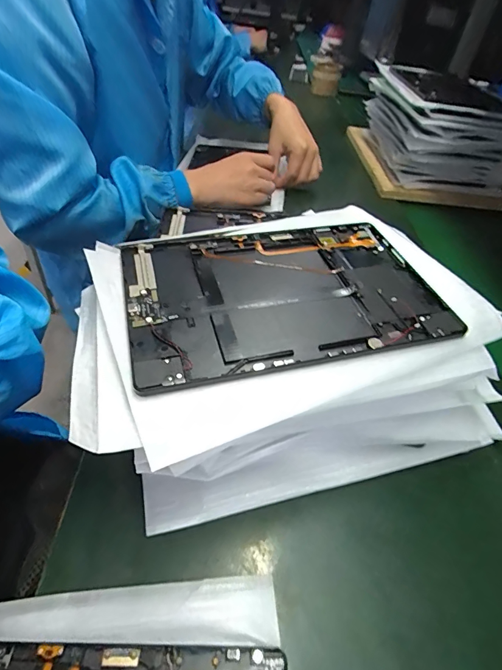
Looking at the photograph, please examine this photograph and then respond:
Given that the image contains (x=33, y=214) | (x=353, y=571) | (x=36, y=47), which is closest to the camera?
(x=353, y=571)

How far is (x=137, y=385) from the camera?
0.757ft

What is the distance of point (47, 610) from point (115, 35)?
51.1cm

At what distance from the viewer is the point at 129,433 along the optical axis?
21.4 centimetres

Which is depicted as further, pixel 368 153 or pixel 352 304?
pixel 368 153

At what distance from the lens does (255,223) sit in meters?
0.406

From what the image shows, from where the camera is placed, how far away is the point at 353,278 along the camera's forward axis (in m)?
0.316

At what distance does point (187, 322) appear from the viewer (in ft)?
0.906

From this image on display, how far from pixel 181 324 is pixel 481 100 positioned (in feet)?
1.738

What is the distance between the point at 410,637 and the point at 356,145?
2.469 ft

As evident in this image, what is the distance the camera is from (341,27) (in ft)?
3.302

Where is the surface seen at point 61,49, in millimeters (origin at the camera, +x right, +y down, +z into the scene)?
(-182, -275, 375)

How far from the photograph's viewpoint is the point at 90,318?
1.009 ft

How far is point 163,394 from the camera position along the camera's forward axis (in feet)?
0.767

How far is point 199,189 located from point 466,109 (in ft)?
1.181

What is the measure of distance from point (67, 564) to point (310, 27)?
146.6cm

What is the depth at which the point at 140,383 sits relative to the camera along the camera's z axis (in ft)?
0.758

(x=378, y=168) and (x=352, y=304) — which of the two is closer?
(x=352, y=304)

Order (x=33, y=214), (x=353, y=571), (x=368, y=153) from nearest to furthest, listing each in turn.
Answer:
(x=353, y=571)
(x=33, y=214)
(x=368, y=153)

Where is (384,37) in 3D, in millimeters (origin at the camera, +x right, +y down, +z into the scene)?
(220, -491, 642)

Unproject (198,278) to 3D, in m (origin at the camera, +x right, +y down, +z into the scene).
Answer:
(-0.042, -0.045, 0.308)

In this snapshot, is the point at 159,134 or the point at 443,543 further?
the point at 159,134

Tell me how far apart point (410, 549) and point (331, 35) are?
1.227 meters
